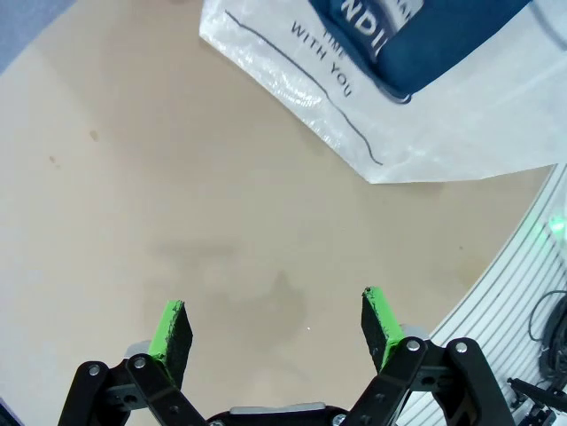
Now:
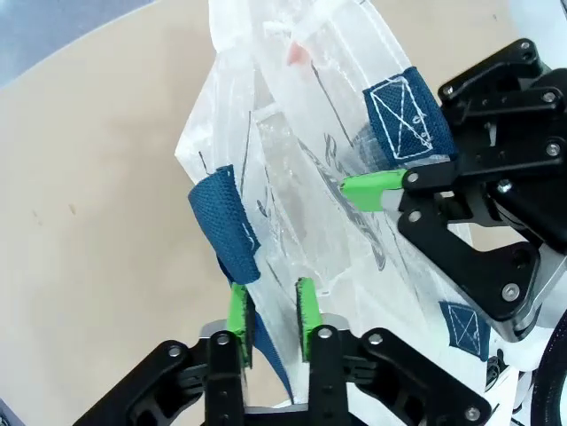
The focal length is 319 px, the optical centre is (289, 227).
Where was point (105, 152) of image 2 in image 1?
[128, 70]
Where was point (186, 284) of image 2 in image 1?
[248, 188]
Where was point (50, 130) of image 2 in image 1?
[67, 74]
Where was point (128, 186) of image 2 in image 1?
[157, 94]
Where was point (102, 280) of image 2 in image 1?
[140, 212]
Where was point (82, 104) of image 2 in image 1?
[99, 41]
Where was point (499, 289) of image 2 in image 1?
on the gripper
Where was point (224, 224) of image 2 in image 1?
out of view
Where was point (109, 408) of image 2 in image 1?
on the gripper
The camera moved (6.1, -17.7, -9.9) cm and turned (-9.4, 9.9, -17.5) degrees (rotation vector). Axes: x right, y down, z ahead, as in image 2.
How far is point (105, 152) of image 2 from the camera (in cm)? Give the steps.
Same point in image 1: (128, 70)
Lens distortion: too large to triangulate
Depth by eye ≈ 32.4 cm
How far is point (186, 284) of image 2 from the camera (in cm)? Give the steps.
Same point in image 1: (248, 188)
Lens distortion: small
Corrected for the turn = (248, 188) rotated by (9.4, -9.9, 17.5) degrees = (211, 111)
Parallax in y = 111 - 284 = -173 px
Pixels from centre = 111 - 227 = -116 px
Depth = (focal length * move down - pixels from centre * move ahead) / parallax = (319 * (-17.7) - (-116) * (-9.9)) / (-173) = (-5646.3 - 1148.4) / (-173) = -6794.7 / (-173) = 39.3 cm
